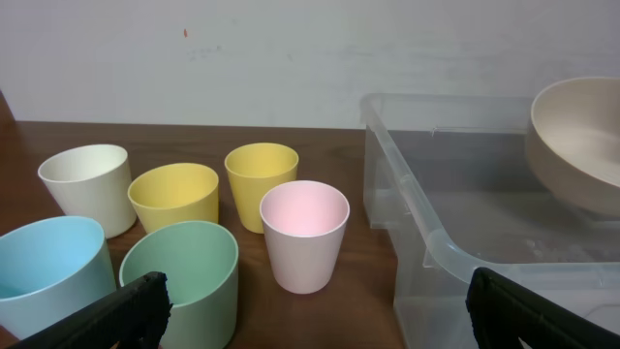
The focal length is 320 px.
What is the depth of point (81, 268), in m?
0.20
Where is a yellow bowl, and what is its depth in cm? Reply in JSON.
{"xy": [172, 192], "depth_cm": 32.1}
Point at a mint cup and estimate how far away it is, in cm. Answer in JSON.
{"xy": [190, 251], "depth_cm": 25.3}
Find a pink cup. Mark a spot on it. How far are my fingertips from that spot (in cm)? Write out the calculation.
Where the fingertips would meet: at (308, 286), depth ≈ 9.5 cm
Pink cup: at (304, 205), depth ≈ 30.4 cm
Ahead = object depth − fingertip depth = 30.4 − 9.5 = 20.9 cm
Right of the fingertips ≈ -0.6 cm
Down from the fingertips ≈ -0.5 cm
Total distance = √(ahead² + right² + down²) = √(20.9² + (-0.6)² + (-0.5)²) = 20.9 cm
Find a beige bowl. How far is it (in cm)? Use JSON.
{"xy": [573, 132], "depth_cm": 33.8}
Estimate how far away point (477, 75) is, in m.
0.55
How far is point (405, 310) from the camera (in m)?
0.26
